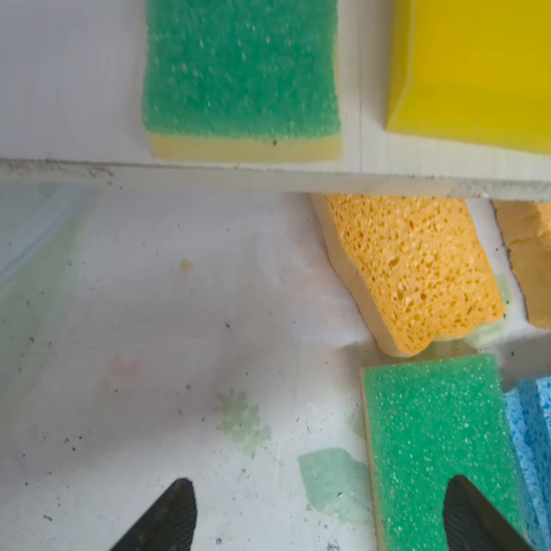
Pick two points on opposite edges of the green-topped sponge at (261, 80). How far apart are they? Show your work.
Real size ~ 6.3 cm
Opposite edges: (145, 80), (335, 80)
Size in pixels = 335 - 145 = 190 px
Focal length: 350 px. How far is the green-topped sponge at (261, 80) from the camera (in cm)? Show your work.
Depth = focal length * real size / size in pixels = 350 * 6.3 / 190 = 11.6 cm
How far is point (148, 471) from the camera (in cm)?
17.6
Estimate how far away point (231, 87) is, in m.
0.118
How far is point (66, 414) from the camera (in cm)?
17.7
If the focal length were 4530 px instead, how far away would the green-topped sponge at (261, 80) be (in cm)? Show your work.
Depth = focal length * real size / size in pixels = 4530 * 6.3 / 190 = 150.2 cm
